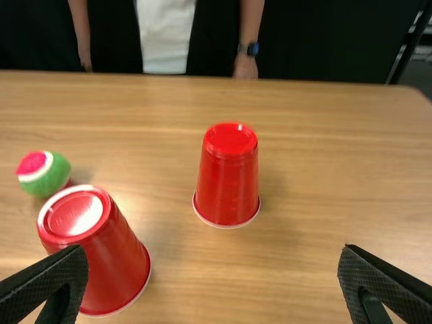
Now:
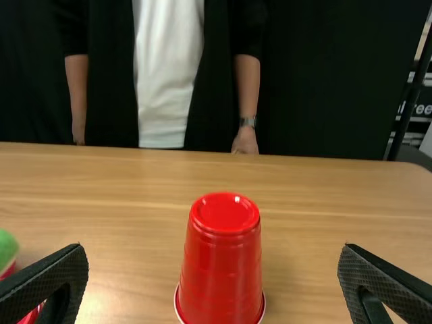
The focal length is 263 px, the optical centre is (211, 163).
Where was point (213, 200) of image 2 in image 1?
[221, 129]
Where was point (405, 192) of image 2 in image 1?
[391, 115]
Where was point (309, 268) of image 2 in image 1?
[296, 180]
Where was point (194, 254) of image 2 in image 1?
[208, 170]
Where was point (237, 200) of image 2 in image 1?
[240, 128]
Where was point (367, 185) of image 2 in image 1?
[359, 109]
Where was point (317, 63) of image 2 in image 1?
out of view
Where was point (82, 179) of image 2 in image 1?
[101, 107]
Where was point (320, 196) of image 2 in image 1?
[314, 119]
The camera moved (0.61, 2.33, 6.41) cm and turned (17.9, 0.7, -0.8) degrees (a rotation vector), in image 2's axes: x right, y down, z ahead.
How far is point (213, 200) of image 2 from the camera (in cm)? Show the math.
In image 1: (221, 129)
Lens distortion: small
With the camera's turn undone = (221, 129) rotated by (-17.9, -0.7, 0.8) degrees = (218, 212)
Shift in y = 212 - 200 = 12 px
Pixels from centre = 212 - 163 = 49 px
Depth = (focal length * move down - pixels from centre * move ahead) / shift = (263 * 2.33 - 49 * 6.41) / 12 = (612.79 - 314.09) / 12 = 298.7 / 12 = 24.9 cm
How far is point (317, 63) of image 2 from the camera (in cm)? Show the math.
In image 1: out of view, so can't triangulate
Depth by eye ≈ 72.2 cm
